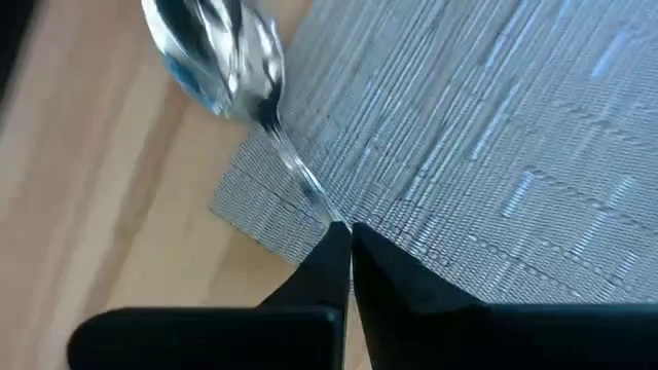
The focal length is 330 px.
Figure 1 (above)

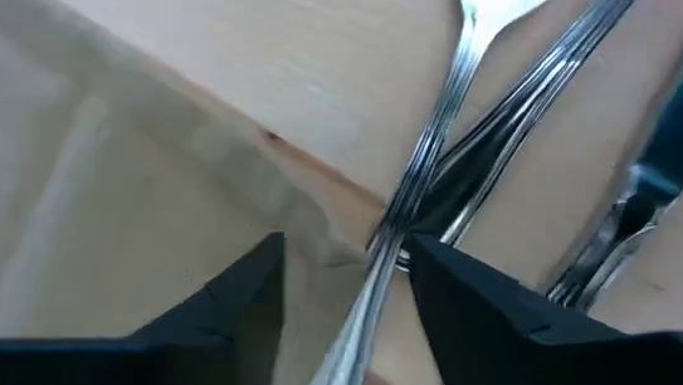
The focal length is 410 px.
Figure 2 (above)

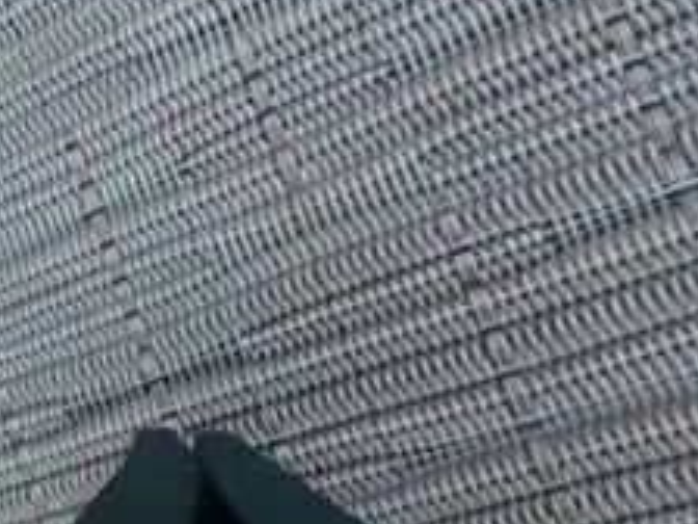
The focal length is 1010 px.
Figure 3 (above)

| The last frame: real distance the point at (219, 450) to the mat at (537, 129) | 4.4 cm |
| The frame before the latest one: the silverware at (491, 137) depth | 10.9 cm |
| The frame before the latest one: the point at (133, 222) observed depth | 13.1 cm |
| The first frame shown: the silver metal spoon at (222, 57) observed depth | 11.2 cm |
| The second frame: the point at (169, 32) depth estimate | 11.9 cm |
